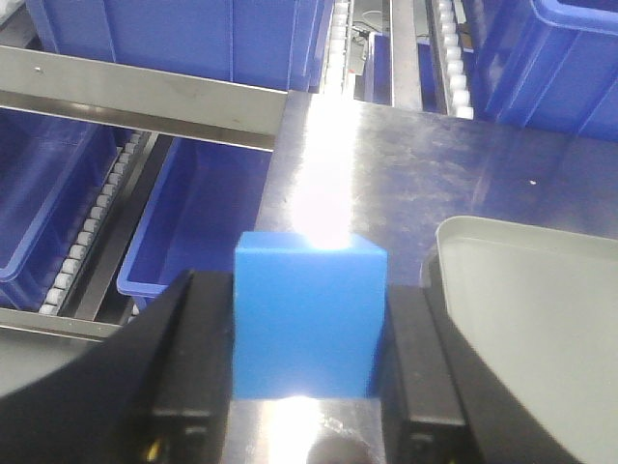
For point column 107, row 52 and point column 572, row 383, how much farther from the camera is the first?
Approximately 24.8 cm.
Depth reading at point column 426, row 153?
Approximately 49.6 cm.
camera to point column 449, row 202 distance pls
Approximately 44.2 cm.
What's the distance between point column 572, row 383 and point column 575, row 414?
Approximately 2.2 cm.
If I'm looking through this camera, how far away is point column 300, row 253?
Approximately 9.8 cm.
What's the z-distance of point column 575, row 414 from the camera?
Approximately 30.2 cm.
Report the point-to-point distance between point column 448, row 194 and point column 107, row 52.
Approximately 41.7 cm.
